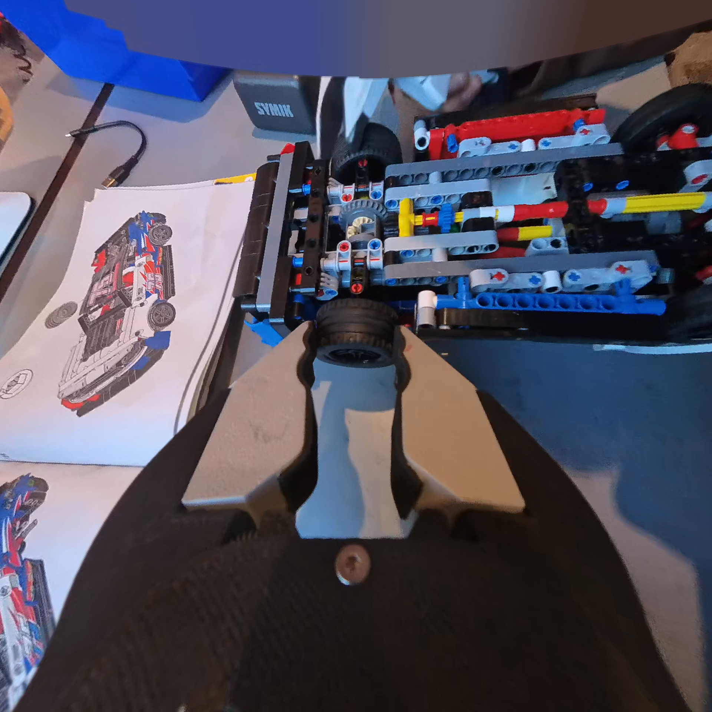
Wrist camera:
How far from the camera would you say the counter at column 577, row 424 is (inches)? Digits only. 6.7
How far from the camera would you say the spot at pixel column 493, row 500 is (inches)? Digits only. 2.5
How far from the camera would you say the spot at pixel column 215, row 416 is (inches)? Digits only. 3.3
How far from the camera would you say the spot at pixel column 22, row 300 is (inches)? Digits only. 11.4
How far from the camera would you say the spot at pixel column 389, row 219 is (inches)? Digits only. 6.2
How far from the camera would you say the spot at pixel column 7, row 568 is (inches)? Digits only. 7.0
